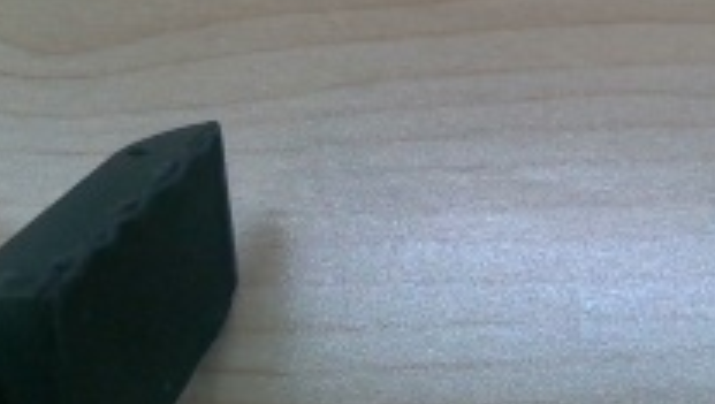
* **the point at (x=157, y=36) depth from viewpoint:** 12.7 cm
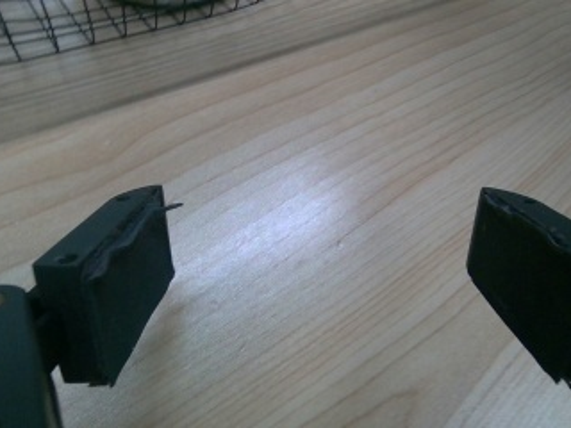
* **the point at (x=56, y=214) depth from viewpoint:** 12.9 cm
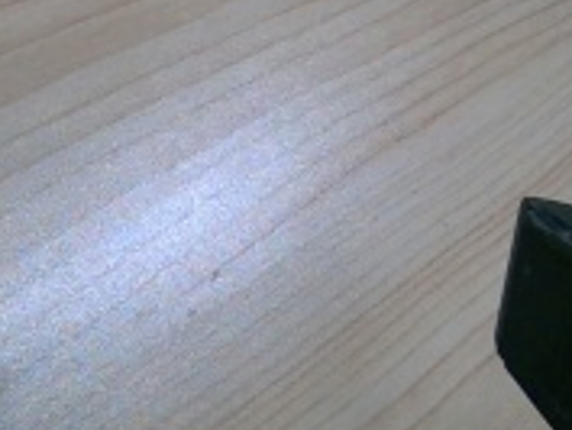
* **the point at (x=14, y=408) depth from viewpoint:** 11.2 cm
